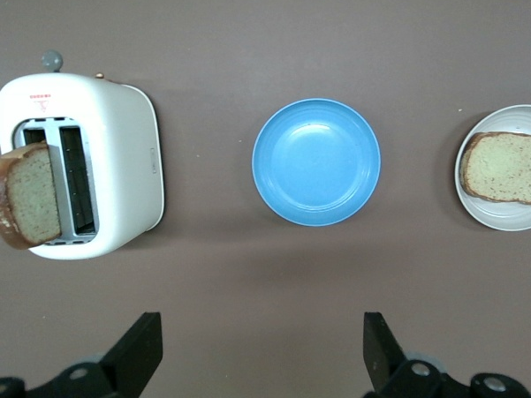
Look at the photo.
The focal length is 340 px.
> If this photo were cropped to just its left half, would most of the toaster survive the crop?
yes
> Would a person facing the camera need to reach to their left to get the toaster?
no
